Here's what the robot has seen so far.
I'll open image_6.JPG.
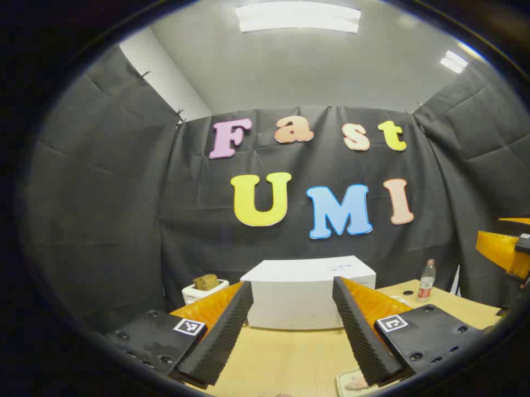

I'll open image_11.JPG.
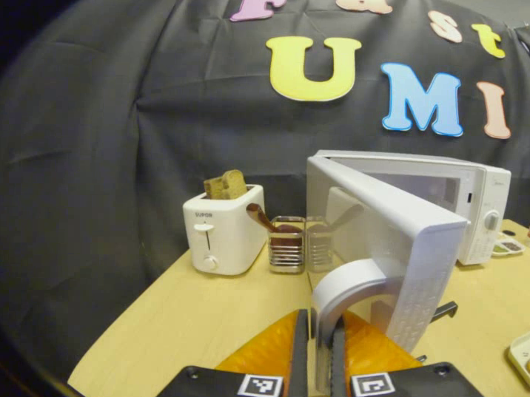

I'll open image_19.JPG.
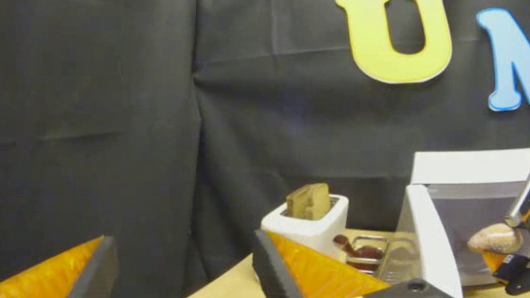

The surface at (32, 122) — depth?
~494 millimetres
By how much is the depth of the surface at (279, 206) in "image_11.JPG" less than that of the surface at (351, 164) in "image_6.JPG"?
153 millimetres
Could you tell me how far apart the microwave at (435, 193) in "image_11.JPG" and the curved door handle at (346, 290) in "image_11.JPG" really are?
~470 millimetres
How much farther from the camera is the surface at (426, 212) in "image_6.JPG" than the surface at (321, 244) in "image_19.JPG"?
231 millimetres
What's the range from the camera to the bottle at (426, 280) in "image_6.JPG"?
~402 millimetres
